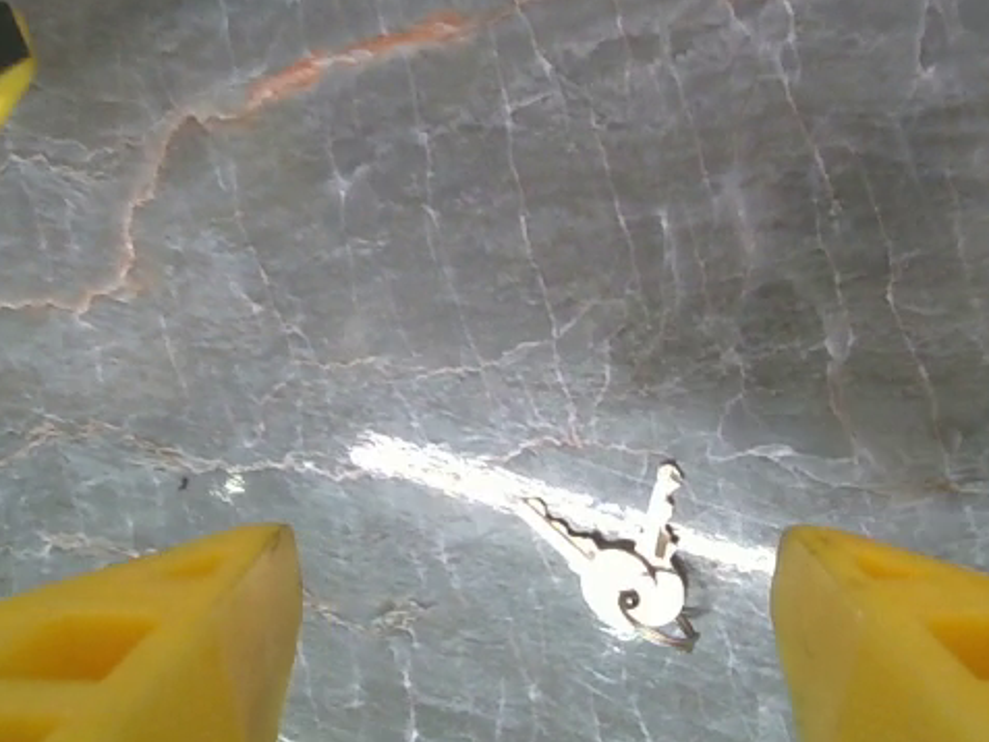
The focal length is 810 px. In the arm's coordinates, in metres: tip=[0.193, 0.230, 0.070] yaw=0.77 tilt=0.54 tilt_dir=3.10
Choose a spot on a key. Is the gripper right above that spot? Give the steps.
Key: at (627, 566)
Where the gripper would land: (661, 429)
Offset right in the picture ≈ -0.006 m
Offset up in the picture ≈ -0.026 m
Picture right, in the arm's axes = (cos(yaw), sin(yaw)) = (cos(0.77), sin(0.77)) = (0.718, 0.696)
Picture up, in the arm's axes = (-sin(yaw), cos(yaw)) = (-0.696, 0.718)
Move = offset right × picture right + offset up × picture up = -0.006 × (0.718, 0.696) + (-0.026) × (-0.696, 0.718) = (0.014, -0.023) m
Goal = tip + move = (0.193, 0.230) + (0.014, -0.023) = (0.207, 0.207) m
Distance to move = √(0.014² + (-0.023)²) = 0.027 m
Lined up (within 0.02 m)? 0.027 ≥ 0.02, so no
